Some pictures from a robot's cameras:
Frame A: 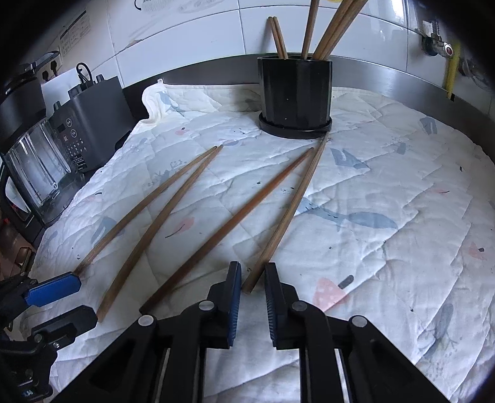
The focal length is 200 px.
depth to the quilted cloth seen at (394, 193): 0.161 meters.
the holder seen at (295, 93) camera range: 0.213 meters.
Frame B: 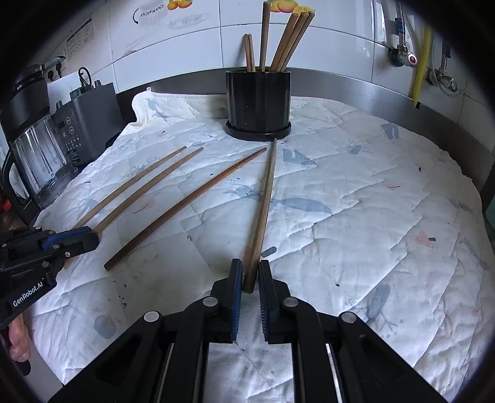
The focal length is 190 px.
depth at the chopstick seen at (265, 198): 0.176 meters.
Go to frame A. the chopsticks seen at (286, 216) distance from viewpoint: 0.155 meters.
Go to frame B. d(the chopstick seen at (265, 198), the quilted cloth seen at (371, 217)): 0.109 meters.
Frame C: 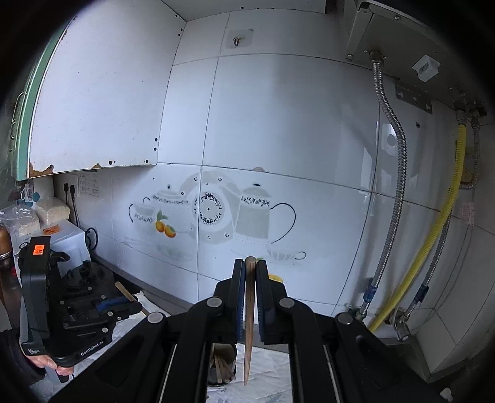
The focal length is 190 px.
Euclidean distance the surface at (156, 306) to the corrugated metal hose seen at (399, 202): 0.637 meters.
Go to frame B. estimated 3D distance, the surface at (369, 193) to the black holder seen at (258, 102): 0.191 meters.
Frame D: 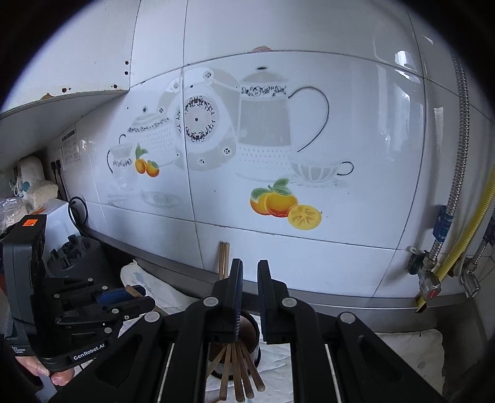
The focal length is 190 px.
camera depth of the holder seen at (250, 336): 0.252 meters.
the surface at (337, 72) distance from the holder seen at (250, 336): 0.380 meters.
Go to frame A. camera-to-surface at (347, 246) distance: 0.128 meters.
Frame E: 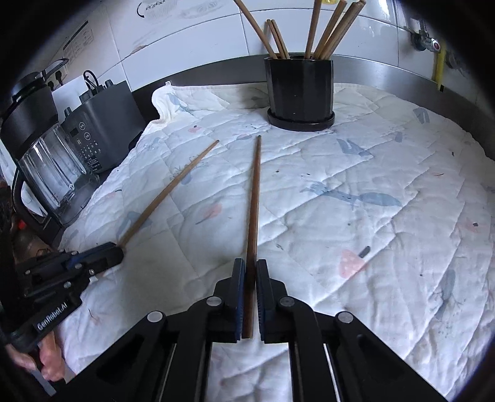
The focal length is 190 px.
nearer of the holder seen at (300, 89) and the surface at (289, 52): The holder seen at (300, 89).
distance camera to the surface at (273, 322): 0.070 meters.
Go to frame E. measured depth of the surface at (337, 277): 0.115 meters.
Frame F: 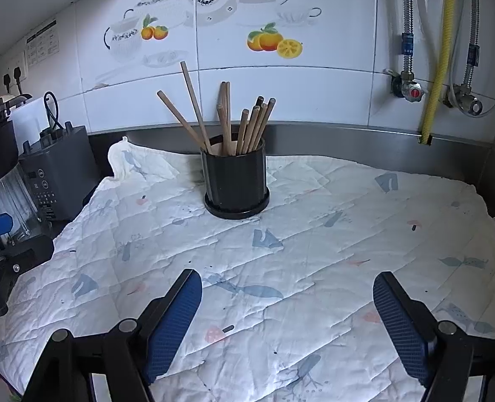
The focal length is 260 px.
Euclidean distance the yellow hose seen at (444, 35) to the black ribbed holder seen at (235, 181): 0.445 meters.
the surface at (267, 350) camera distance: 0.233 meters.
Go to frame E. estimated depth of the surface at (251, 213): 0.161 meters.
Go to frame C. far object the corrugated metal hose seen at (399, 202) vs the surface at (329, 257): The surface at (329, 257).
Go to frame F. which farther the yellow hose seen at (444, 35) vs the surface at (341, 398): The yellow hose seen at (444, 35).
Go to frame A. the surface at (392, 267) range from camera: 0.108 meters.
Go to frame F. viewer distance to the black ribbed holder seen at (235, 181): 0.392 meters.
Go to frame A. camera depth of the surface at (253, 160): 0.222 meters.
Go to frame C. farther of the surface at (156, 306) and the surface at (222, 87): The surface at (156, 306).
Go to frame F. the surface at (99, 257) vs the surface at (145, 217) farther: The surface at (145, 217).
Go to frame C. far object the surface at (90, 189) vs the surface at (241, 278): The surface at (90, 189).
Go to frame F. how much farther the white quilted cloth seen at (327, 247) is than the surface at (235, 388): 0.151 meters.
